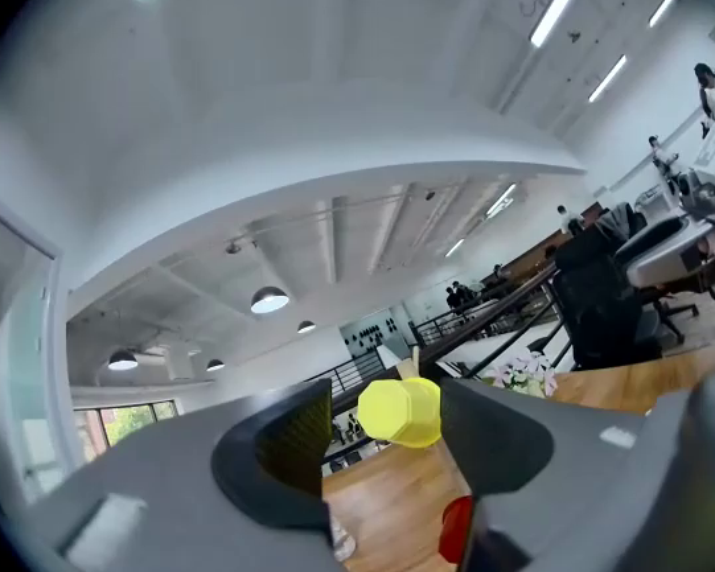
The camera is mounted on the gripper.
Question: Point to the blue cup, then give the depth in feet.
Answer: no blue cup visible

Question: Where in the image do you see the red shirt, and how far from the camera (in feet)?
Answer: not visible

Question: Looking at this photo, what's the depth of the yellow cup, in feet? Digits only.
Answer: 0.4

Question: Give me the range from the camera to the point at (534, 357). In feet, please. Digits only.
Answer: 1.2

